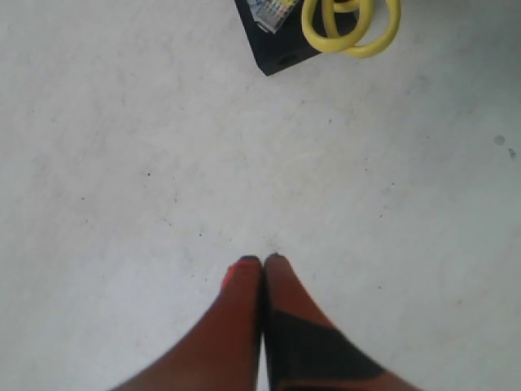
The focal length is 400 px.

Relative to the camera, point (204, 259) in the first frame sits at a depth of 0.233 meters.
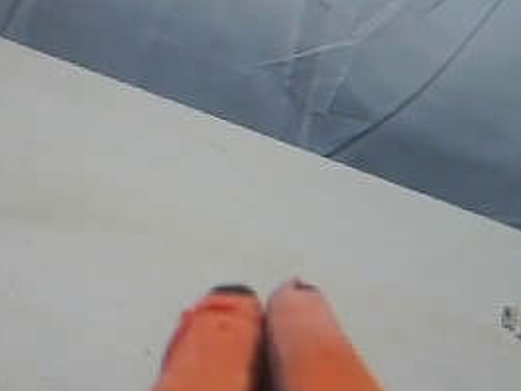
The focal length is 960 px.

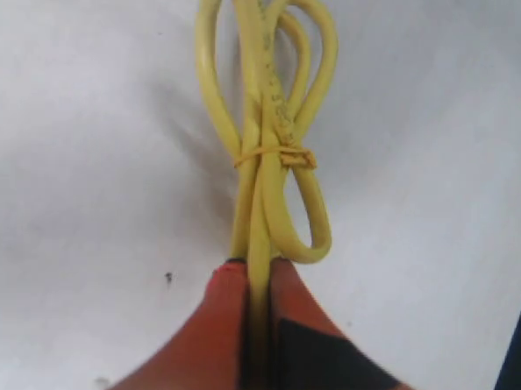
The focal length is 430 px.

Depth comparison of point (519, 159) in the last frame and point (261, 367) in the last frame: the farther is point (519, 159) in the last frame.
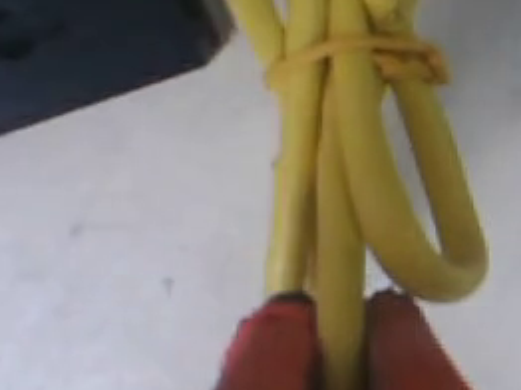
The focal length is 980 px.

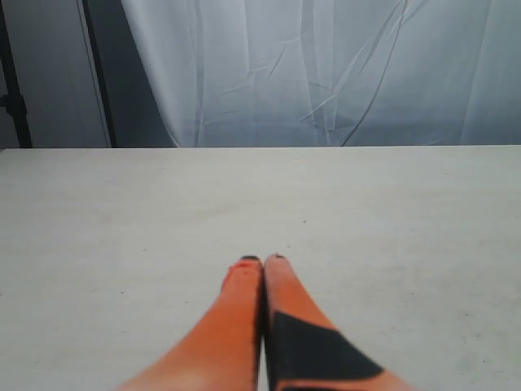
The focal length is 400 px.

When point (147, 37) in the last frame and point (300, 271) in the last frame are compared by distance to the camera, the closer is point (300, 271) in the last frame.
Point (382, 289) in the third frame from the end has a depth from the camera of 0.180 meters.
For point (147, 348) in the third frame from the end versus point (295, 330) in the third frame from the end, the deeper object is point (147, 348) in the third frame from the end.
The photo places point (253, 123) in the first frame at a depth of 0.226 meters.
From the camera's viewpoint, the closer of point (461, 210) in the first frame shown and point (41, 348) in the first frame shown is point (461, 210) in the first frame shown.
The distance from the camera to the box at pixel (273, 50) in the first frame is 0.202 meters.
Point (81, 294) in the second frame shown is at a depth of 0.472 meters.
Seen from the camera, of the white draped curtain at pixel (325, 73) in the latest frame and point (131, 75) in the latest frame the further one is point (131, 75) in the latest frame.
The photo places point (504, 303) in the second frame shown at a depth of 0.641 meters.
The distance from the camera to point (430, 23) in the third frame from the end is 0.187 meters.
